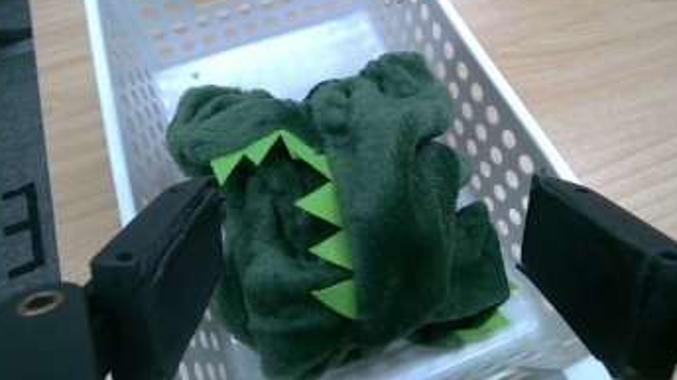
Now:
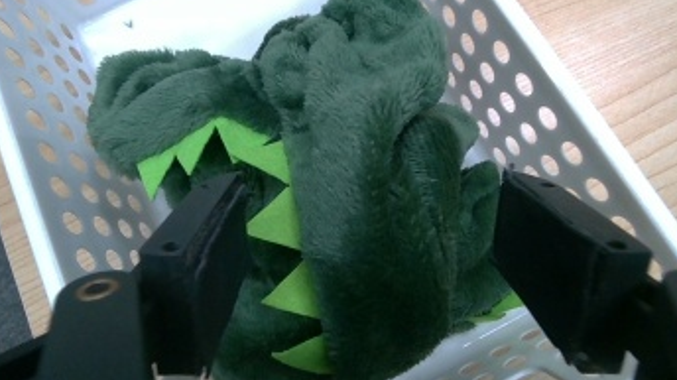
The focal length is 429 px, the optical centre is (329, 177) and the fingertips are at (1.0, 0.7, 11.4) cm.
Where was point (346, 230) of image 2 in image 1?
[381, 193]
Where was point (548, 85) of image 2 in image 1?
[526, 138]
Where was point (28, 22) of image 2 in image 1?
[128, 60]
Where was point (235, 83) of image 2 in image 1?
[294, 110]
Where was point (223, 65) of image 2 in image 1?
[282, 100]
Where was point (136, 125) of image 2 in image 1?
[215, 131]
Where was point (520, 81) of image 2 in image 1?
[506, 137]
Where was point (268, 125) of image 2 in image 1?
[316, 142]
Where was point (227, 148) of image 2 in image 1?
[289, 149]
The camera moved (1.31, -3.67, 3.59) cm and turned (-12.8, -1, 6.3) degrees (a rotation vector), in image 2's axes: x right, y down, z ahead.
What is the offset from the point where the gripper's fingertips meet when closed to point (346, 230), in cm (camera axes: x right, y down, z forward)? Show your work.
Match in image 1: (381, 193)
Lens distortion: small
Corrected for the turn = (381, 193) rotated by (12.8, 1, -6.3) degrees = (386, 90)
Shift in y = 90 - 230 = -140 px
Pixels from centre = 90 - 177 = -87 px
Depth = (focal length * move down - pixels from centre * move ahead) / shift = (429 * (-3.67) - (-87) * 3.59) / (-140) = (-1574.43 - (-312.33)) / (-140) = -1262.1 / (-140) = 9.0 cm
Right of the camera = (x - centre x) * depth / focal length = (346 - 329) * 9.0 / 429 = 0.4 cm
Down from the camera = (y - centre y) * depth / focal length = (230 - 177) * 9.0 / 429 = 1.1 cm
Offset = (right, down, depth) - fingertips = (0.4, 1.1, 9.0) - (1.0, 0.7, 11.4) = (-0.6, 0.4, -2.4) cm
Is that point where the fingertips would close? yes
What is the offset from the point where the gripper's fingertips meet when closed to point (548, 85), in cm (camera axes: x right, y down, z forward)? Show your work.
Match in image 1: (526, 138)
Lens distortion: small
Corrected for the turn = (526, 138) rotated by (12.8, 1, -6.3) degrees = (535, 13)
Shift in y = 13 - 85 = -72 px
Pixels from centre = 13 - 177 = -164 px
Depth = (focal length * move down - pixels from centre * move ahead) / shift = (429 * (-3.67) - (-164) * 3.59) / (-72) = (-1574.43 - (-588.76)) / (-72) = -985.67 / (-72) = 13.7 cm
Right of the camera = (x - centre x) * depth / focal length = (548 - 329) * 13.7 / 429 = 7.0 cm
Down from the camera = (y - centre y) * depth / focal length = (85 - 177) * 13.7 / 429 = -2.9 cm
Offset = (right, down, depth) - fingertips = (7.0, -2.9, 13.7) - (1.0, 0.7, 11.4) = (6.0, -3.6, 2.3) cm
Is that point where the fingertips would close? no
